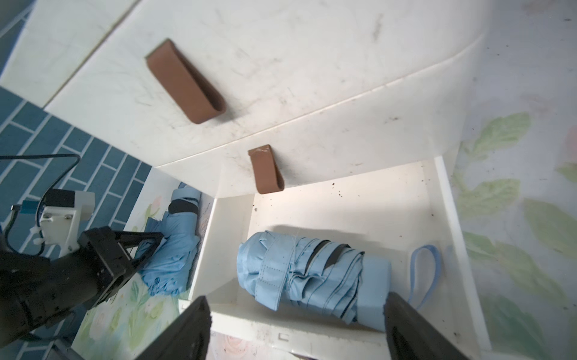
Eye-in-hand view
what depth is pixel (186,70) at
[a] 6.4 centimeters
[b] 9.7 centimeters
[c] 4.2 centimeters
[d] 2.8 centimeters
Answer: [b] 9.7 centimeters
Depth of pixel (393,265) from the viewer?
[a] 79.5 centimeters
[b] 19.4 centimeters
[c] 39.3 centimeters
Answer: [b] 19.4 centimeters
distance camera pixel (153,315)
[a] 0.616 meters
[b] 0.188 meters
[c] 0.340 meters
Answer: [c] 0.340 meters
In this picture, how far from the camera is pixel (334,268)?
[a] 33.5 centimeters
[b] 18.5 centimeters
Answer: [b] 18.5 centimeters
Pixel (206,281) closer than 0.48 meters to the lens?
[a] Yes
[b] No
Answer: [a] Yes
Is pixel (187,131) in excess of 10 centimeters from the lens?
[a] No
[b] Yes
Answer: [b] Yes
